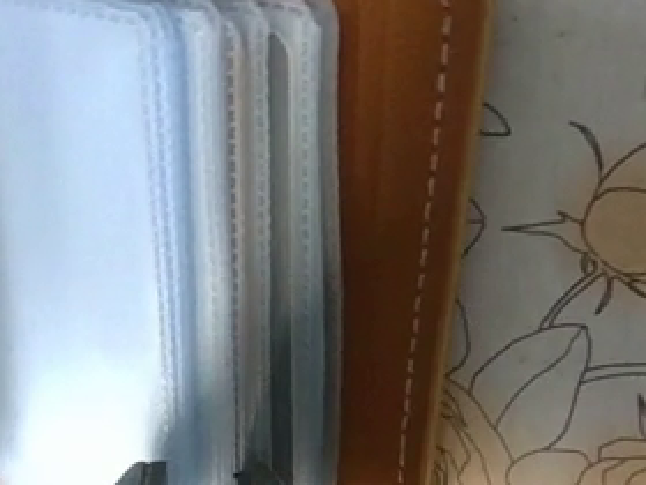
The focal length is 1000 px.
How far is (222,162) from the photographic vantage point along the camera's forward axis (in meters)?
0.118

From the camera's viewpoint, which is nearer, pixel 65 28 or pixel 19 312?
pixel 65 28

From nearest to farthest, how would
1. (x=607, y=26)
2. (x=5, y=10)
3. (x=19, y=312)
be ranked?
1. (x=607, y=26)
2. (x=5, y=10)
3. (x=19, y=312)

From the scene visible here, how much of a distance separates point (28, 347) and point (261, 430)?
40mm

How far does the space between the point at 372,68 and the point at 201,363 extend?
43 mm

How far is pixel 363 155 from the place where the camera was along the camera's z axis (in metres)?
0.121

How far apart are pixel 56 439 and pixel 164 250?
49 millimetres

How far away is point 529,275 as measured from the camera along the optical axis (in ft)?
0.388

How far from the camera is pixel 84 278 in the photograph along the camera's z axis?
0.135 meters

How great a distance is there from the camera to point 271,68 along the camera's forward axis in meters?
0.116

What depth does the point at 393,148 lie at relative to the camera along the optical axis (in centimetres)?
11.9

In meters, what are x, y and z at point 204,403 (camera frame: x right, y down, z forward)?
(-0.016, 0.022, 0.132)

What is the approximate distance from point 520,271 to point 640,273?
0.014 m

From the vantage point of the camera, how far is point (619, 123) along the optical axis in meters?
0.107

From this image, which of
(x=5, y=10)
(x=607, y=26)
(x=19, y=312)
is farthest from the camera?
(x=19, y=312)

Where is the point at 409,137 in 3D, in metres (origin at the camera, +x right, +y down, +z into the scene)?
(0.009, -0.012, 0.117)

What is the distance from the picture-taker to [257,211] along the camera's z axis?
0.400 ft

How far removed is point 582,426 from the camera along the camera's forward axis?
0.398 feet

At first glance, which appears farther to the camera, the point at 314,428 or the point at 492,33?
the point at 314,428

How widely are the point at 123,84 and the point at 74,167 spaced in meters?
0.016

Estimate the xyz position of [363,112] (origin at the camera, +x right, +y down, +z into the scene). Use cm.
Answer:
(0.4, -1.5, 11.9)
